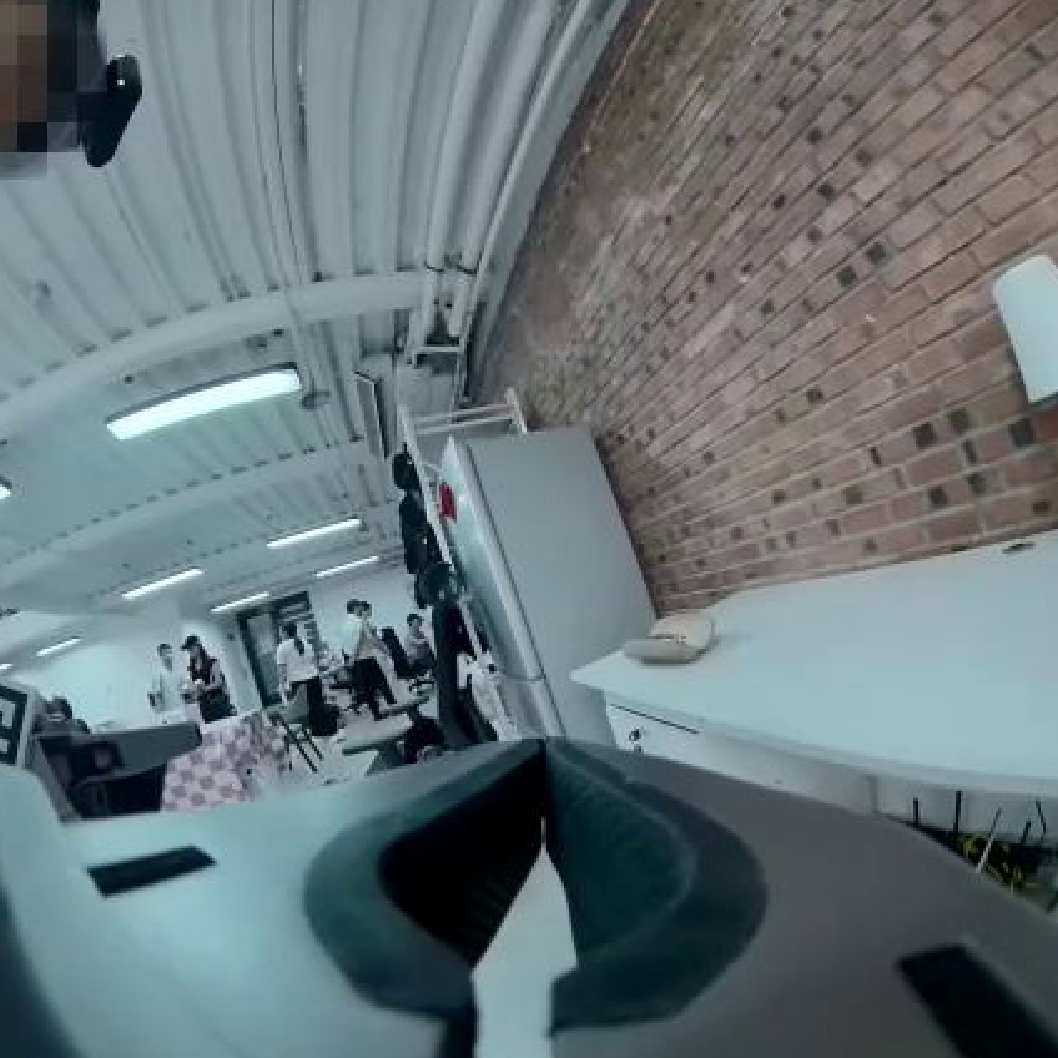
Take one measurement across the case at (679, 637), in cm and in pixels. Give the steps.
Actual size ≈ 12.9 cm
Edge pixels: (642, 637), (714, 637)
Size in the image = 714 − 642 = 72 px
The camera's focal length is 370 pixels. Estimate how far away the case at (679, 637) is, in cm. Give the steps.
Distance from the camera = focal length × actual size / size in the image = 370 × 12.9 / 72 = 66.3 cm
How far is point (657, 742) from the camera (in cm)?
64.1
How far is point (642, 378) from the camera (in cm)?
115.1
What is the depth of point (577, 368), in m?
1.45
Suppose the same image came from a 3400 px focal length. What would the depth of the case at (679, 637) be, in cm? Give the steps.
Distance from the camera = focal length × actual size / size in the image = 3400 × 12.9 / 72 = 609.2 cm
